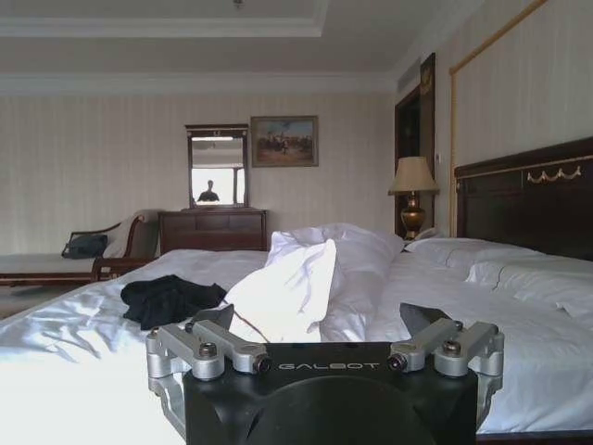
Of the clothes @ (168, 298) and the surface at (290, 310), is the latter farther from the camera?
nope
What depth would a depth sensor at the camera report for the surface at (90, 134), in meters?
4.29 meters
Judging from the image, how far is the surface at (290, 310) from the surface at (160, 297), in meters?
0.47 meters
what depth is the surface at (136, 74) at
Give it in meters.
4.25 meters
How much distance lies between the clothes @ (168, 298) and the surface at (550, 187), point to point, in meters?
1.82 meters
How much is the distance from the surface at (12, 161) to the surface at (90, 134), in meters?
0.97 meters
